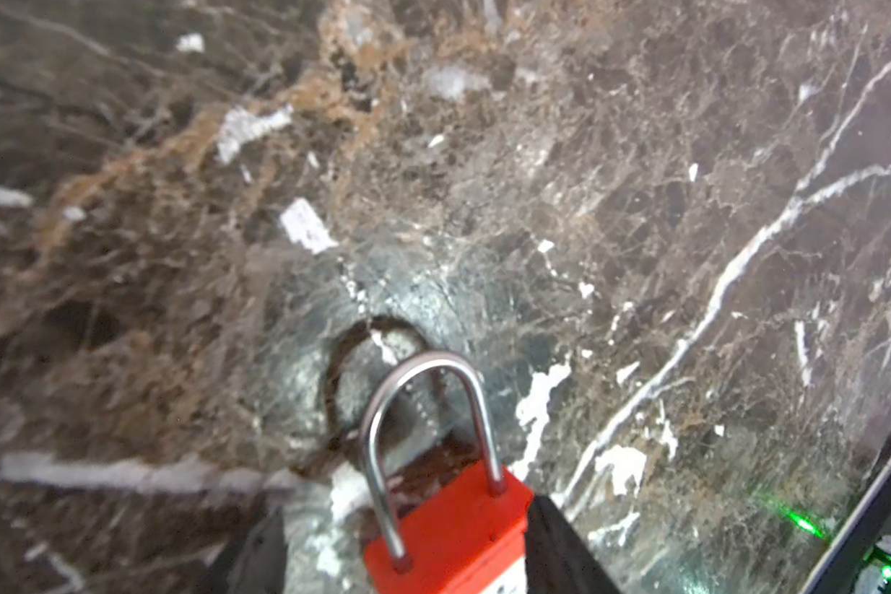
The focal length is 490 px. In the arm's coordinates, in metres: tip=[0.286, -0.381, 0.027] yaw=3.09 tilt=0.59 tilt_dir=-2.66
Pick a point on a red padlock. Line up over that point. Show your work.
Red padlock: pixel (451, 590)
Going straight down, the gripper lands at: (377, 500)
Offset right in the picture ≈ 0.012 m
Offset up in the picture ≈ -0.016 m
Picture right, in the arm's axes = (cos(yaw), sin(yaw)) = (cos(3.09), sin(3.09)) = (-0.999, 0.052)
Picture up, in the arm's axes = (-sin(yaw), cos(yaw)) = (-0.052, -0.999)
Move = offset right * picture right + offset up * picture up = 0.012 * (-0.999, 0.052) + (-0.016) * (-0.052, -0.999) = (-0.011, 0.017) m
Goal = tip + move = (0.286, -0.381) + (-0.011, 0.017) = (0.275, -0.364) m
Distance to move = sqrt((-0.011)^2 + 0.017^2) = 0.02025 m
Lined up already (within 0.02 m)? 0.02025 >= 0.02, so no
